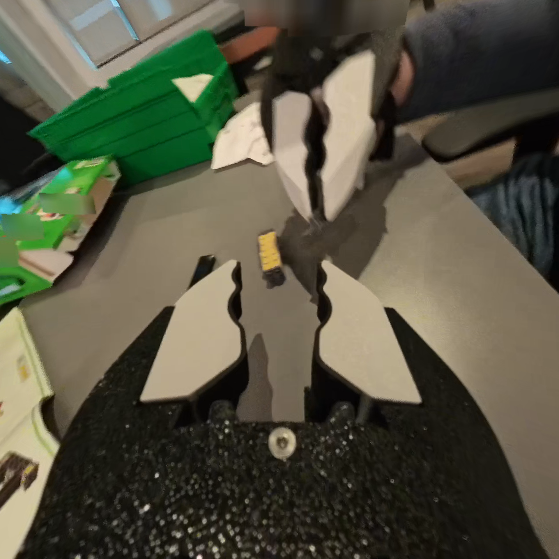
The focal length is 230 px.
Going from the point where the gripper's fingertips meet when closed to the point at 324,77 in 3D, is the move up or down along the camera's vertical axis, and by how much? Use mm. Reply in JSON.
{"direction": "up", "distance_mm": 123}

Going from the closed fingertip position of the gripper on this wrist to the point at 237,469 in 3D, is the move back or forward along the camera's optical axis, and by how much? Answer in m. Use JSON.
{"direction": "back", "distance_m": 0.098}

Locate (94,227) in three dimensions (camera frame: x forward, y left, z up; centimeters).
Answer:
(40.8, 32.3, 9.1)

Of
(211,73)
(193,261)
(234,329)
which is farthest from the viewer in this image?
(211,73)

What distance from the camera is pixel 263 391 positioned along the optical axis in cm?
15.8

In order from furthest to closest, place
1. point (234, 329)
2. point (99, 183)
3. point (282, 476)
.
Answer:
point (99, 183) > point (234, 329) > point (282, 476)

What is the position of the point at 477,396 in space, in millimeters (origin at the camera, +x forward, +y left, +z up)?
(121, -102, -60)

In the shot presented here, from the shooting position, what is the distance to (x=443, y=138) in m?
0.32

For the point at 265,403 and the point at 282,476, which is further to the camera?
the point at 265,403

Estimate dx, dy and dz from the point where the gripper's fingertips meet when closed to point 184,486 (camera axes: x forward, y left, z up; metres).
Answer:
(-0.101, 0.018, -0.047)

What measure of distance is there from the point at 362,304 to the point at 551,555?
11.7 centimetres

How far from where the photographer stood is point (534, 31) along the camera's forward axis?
17.5 cm

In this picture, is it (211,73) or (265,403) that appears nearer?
(265,403)

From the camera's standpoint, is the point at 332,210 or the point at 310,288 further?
the point at 310,288

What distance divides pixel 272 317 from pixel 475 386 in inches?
5.10

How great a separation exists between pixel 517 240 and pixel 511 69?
14.1 centimetres

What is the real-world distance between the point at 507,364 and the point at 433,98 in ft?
0.69

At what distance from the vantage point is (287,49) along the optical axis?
156mm

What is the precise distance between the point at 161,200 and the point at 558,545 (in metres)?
0.47

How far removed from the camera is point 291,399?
150 mm

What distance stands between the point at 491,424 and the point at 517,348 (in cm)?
4.4

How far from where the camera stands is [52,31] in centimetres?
272.3

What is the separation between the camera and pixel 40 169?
2.693 ft

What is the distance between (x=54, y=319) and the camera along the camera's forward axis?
0.29m

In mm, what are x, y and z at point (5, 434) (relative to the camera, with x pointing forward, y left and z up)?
(207, 243, -137)

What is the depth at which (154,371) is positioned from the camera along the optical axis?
68mm

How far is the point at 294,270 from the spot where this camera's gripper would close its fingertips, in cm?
6.5
